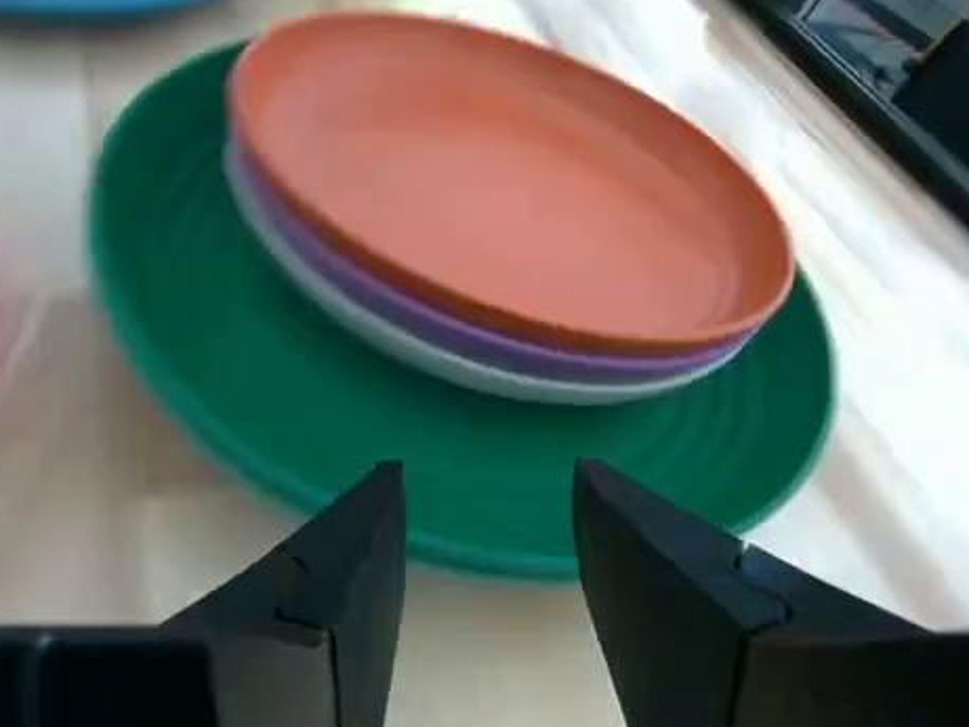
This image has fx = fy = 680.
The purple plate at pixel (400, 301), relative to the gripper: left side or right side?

Should be left.

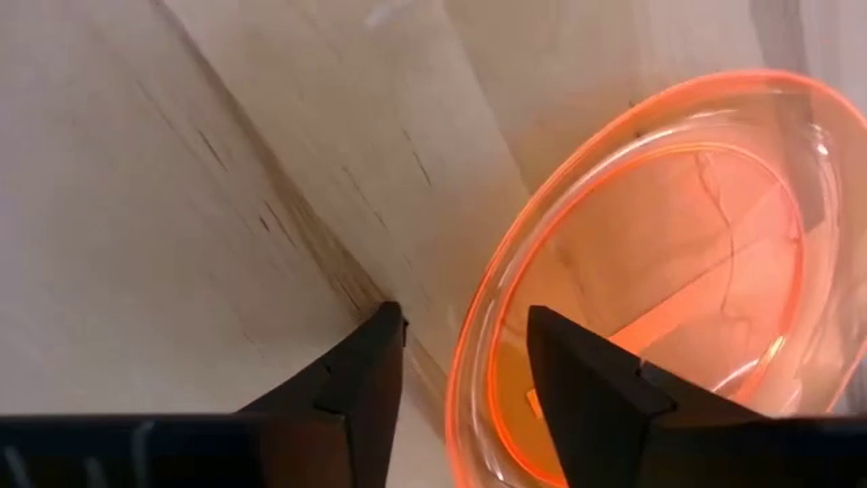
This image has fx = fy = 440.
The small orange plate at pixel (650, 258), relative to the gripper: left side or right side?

Should be right.

